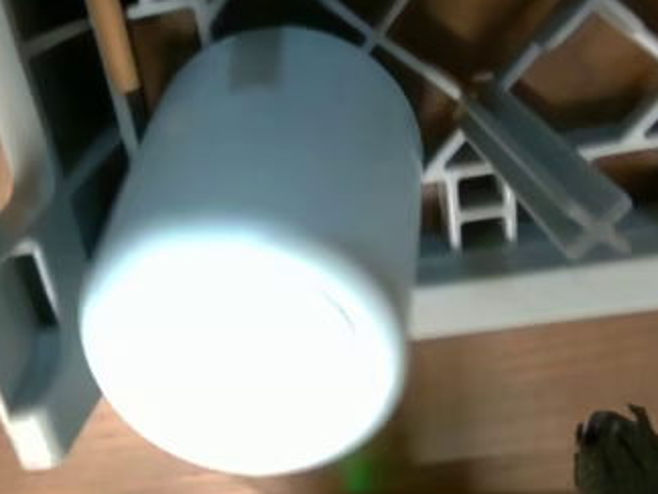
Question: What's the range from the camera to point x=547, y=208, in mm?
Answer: Roughly 127 mm

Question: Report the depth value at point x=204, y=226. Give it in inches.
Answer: Roughly 4.0 in

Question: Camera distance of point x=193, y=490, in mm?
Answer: Roughly 265 mm

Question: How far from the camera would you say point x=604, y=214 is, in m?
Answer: Roughly 0.113 m

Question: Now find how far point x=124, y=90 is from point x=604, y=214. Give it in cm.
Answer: Roughly 11.9 cm

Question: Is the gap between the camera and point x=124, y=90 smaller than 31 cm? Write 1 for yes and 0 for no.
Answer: 1

